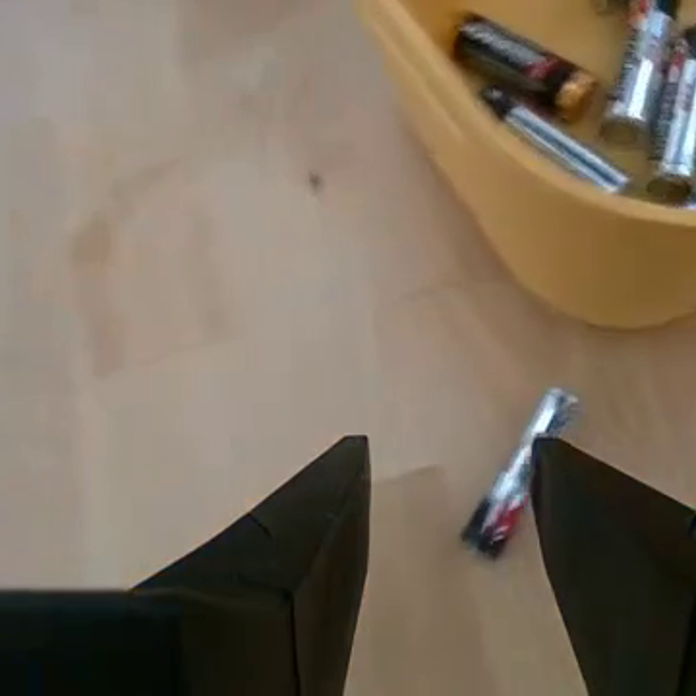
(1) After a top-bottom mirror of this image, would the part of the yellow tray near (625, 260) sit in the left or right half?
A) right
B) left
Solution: A)
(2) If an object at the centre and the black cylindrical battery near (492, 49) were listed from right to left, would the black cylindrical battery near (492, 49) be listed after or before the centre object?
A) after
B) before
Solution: B)
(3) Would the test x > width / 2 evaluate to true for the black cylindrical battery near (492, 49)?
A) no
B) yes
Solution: B)
